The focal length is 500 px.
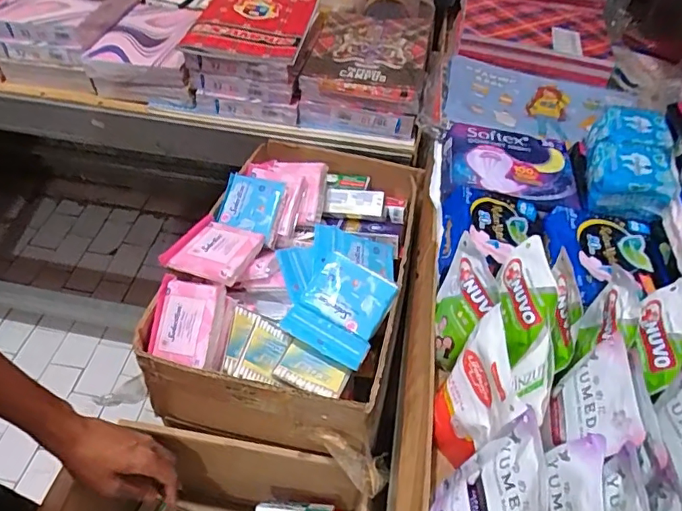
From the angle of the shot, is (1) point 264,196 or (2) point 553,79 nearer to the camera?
(1) point 264,196

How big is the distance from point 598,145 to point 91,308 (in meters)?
1.18

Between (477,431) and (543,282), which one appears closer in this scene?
(477,431)

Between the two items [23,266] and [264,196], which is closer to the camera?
[264,196]

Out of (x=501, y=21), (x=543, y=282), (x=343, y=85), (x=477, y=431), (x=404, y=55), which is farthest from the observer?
(x=501, y=21)

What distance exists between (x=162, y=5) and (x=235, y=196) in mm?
484

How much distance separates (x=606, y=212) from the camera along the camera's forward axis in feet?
1.92

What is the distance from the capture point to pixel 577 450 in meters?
0.35

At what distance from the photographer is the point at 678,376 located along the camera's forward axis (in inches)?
15.99

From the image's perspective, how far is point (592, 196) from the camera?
23.05 inches

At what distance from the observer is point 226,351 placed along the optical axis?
53.2 centimetres

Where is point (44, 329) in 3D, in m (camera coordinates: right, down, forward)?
(-0.815, 0.204, 1.358)

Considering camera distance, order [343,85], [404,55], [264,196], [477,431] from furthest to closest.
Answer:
1. [404,55]
2. [343,85]
3. [264,196]
4. [477,431]

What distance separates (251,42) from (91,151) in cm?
115.9

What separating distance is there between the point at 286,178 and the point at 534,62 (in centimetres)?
50.5

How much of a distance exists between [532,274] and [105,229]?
1.52m

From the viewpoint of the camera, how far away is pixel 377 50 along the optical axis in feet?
2.70

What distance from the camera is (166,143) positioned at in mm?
814

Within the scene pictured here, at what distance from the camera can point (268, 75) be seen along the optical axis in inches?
28.67

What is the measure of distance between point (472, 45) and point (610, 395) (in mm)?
683

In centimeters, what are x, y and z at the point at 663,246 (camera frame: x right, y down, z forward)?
(33.8, -0.9, 53.7)

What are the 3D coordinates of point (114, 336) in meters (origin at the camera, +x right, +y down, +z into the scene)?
(-0.630, 0.226, 1.377)

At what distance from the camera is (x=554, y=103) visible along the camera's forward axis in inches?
32.23
